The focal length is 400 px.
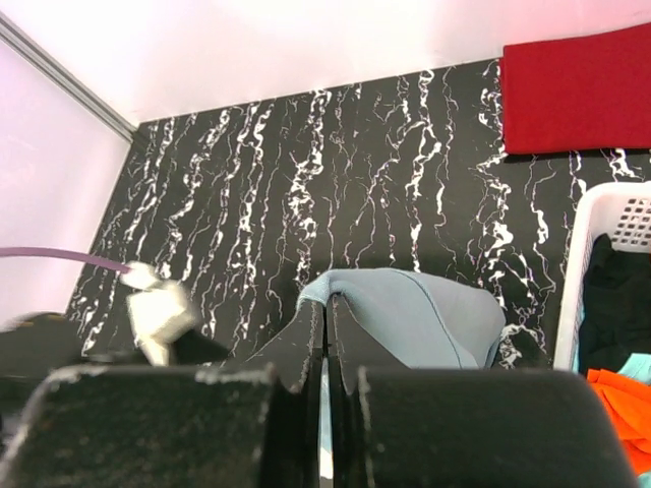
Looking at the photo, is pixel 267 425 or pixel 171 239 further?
pixel 171 239

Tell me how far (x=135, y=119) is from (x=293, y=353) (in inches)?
43.15

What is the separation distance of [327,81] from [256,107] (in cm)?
17.2

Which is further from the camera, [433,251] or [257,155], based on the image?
[257,155]

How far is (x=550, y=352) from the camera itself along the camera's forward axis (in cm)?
49.3

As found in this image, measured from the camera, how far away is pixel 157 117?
3.248 ft

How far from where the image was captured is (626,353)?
395 mm

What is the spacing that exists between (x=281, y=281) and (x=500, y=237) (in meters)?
0.351

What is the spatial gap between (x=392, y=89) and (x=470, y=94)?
0.148m

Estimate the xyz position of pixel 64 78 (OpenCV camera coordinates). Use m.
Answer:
(-0.583, -0.373, 0.866)

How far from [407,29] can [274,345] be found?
0.730 meters

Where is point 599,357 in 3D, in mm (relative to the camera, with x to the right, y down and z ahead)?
(275, 111, 401)

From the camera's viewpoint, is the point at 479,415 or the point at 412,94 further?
the point at 412,94

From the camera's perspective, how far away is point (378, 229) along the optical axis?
649mm

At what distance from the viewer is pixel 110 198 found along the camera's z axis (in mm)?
928

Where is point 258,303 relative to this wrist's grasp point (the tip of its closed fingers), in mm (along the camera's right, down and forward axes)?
(-117, 73, 519)

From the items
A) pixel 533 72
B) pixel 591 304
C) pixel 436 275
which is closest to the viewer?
pixel 591 304

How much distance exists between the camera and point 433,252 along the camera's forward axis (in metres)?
0.600

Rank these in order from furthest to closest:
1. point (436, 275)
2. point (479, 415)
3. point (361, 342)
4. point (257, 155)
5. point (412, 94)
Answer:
point (257, 155) > point (412, 94) > point (436, 275) > point (361, 342) > point (479, 415)

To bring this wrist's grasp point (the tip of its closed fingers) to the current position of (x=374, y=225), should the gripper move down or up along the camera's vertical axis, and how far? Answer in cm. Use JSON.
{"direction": "up", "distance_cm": 5.7}

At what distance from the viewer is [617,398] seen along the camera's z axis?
35.4cm

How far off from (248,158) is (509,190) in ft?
1.649

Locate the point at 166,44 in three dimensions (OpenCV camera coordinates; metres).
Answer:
(-0.320, -0.400, 0.773)

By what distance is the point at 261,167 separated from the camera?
31.41 inches

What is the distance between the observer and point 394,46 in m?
0.718

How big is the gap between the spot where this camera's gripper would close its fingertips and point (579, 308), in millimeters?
382

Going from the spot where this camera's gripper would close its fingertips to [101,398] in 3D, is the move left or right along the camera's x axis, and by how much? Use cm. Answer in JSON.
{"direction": "left", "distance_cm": 1.7}
